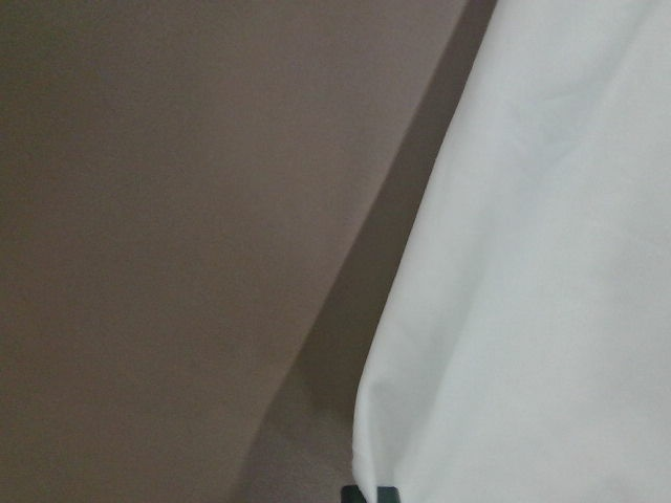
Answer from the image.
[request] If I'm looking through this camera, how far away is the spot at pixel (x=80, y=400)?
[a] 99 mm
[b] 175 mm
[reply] b
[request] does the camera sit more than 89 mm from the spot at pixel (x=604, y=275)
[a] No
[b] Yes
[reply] b
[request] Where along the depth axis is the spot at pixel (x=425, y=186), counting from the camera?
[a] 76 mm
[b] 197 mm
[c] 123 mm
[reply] b
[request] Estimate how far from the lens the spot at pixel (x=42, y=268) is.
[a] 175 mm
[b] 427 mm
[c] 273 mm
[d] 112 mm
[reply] a
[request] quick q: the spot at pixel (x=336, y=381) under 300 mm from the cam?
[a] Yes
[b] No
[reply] a
